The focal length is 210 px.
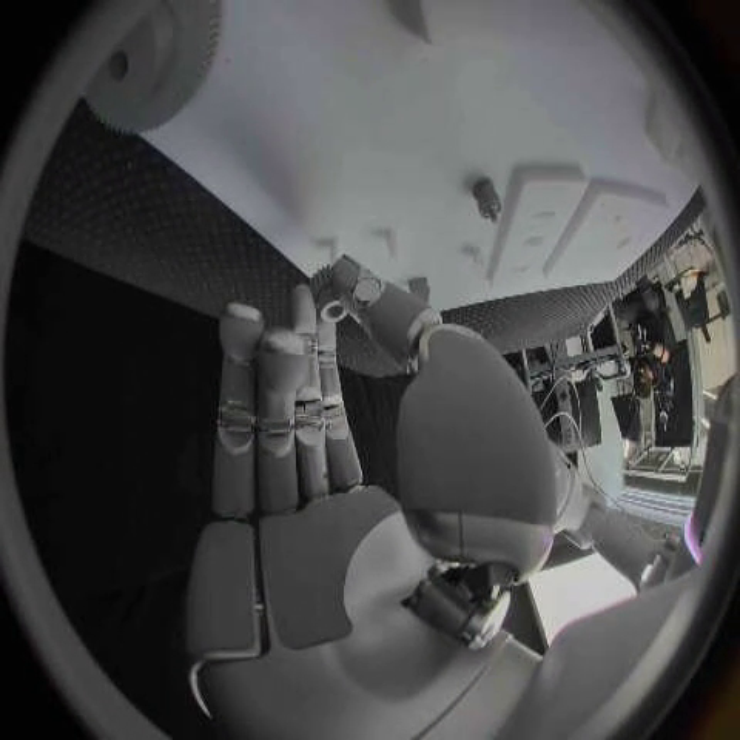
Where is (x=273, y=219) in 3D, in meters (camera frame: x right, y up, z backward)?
(-0.057, 0.075, -0.110)

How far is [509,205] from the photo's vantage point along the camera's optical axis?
99mm

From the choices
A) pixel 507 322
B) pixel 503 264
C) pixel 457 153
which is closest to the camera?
pixel 457 153

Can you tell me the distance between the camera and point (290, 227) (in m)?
0.118

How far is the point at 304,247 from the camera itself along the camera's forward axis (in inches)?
5.40

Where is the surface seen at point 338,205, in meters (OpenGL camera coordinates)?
(-0.015, 0.078, -0.109)

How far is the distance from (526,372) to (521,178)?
1.103m

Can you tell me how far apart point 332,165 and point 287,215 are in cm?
3.9

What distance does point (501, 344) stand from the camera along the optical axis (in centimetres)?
44.4

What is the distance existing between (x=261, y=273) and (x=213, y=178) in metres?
0.089

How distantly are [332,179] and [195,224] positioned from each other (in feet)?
0.311

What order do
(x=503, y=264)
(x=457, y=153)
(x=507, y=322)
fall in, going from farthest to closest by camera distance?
(x=507, y=322) → (x=503, y=264) → (x=457, y=153)

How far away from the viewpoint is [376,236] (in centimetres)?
13.6

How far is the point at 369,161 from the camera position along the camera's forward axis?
85 mm

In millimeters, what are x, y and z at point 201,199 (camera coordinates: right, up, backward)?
(-95, 80, -84)

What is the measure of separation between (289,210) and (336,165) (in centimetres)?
3.8

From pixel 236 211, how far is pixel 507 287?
0.857 feet

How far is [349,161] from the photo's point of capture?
8.4 centimetres

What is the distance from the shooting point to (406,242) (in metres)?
0.142

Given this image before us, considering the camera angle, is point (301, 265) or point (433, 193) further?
point (301, 265)

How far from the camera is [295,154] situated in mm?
77

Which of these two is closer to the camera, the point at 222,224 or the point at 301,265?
the point at 222,224
